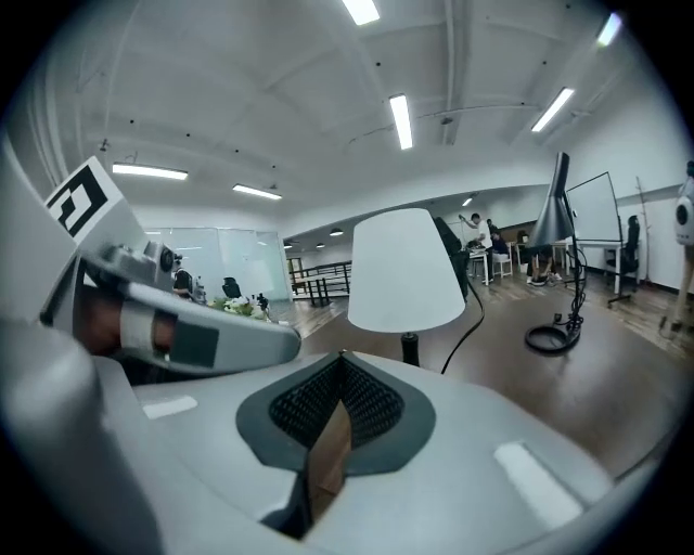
depth of pixel x=291, y=149: 2.88m.
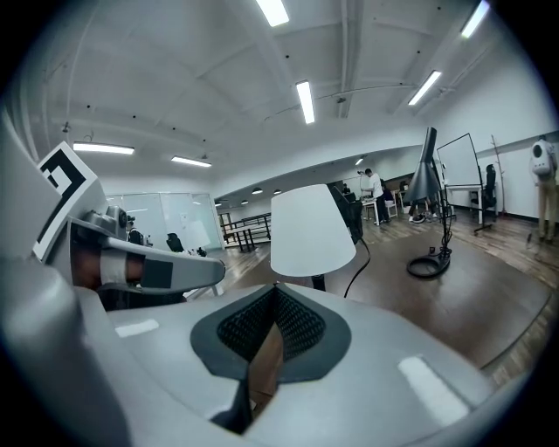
depth of pixel x=384, y=136: 2.81m.
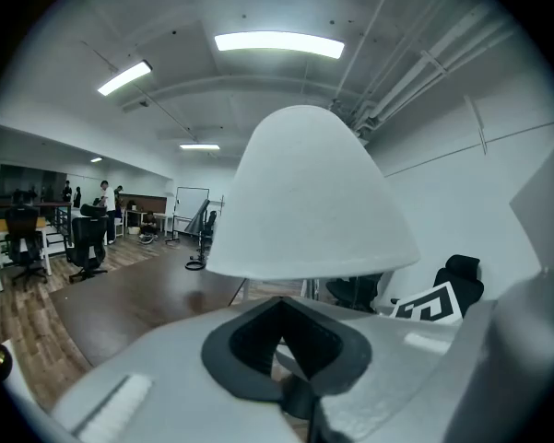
depth of pixel x=396, y=183: 1.66m.
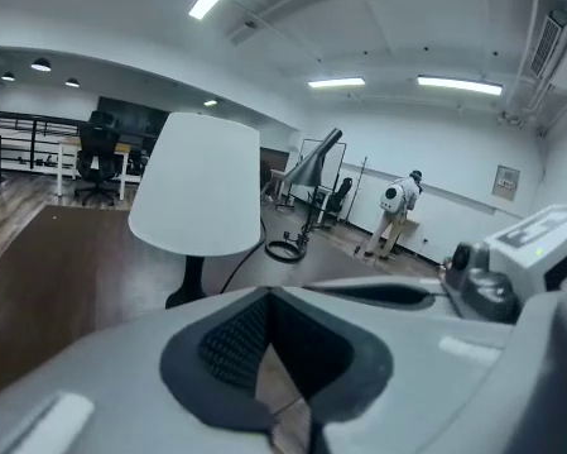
depth of pixel x=344, y=67: 2.85m.
